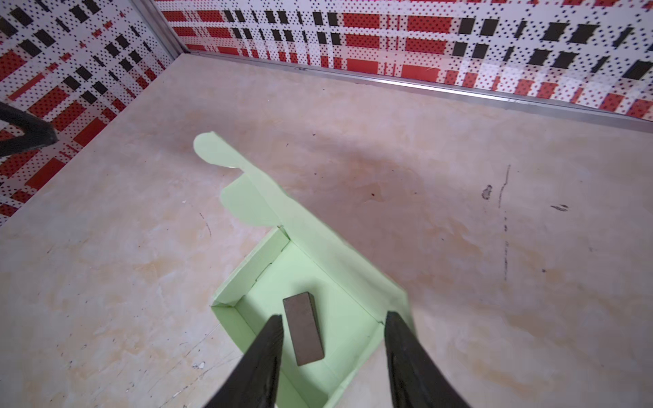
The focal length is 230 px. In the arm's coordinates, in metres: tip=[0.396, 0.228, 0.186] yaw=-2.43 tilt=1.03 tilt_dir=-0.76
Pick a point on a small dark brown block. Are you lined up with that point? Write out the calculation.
Small dark brown block: pixel (300, 303)
Going straight down, the gripper lands at: (354, 342)
Gap right in the picture ≈ -0.059 m
Gap up in the picture ≈ 0.035 m
Picture right, in the arm's axes = (cos(yaw), sin(yaw)) = (cos(-2.43), sin(-2.43)) = (-0.757, -0.653)
Picture up, in the arm's axes = (-sin(yaw), cos(yaw)) = (0.653, -0.757)
Move = gap right * picture right + gap up * picture up = -0.059 * (-0.757, -0.653) + 0.035 * (0.653, -0.757) = (0.068, 0.012) m
New position = tip + move = (0.396, 0.228) + (0.068, 0.012) = (0.464, 0.240) m
Length of the move = sqrt(0.068^2 + 0.012^2) = 0.069 m
Lined up (within 0.02 m)? 0.069 >= 0.02, so no
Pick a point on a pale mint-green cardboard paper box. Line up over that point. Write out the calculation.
Pale mint-green cardboard paper box: pixel (302, 258)
Going straight down, the gripper lands at: (354, 342)
Gap right in the picture ≈ -0.060 m
Gap up in the picture ≈ 0.086 m
Picture right, in the arm's axes = (cos(yaw), sin(yaw)) = (cos(-2.43), sin(-2.43)) = (-0.757, -0.653)
Picture up, in the arm's axes = (-sin(yaw), cos(yaw)) = (0.653, -0.757)
Move = gap right * picture right + gap up * picture up = -0.060 * (-0.757, -0.653) + 0.086 * (0.653, -0.757) = (0.102, -0.026) m
New position = tip + move = (0.396, 0.228) + (0.102, -0.026) = (0.498, 0.202) m
Length of the move = sqrt(0.102^2 + (-0.026)^2) = 0.105 m
Lined up already (within 0.02 m)? 0.105 >= 0.02, so no
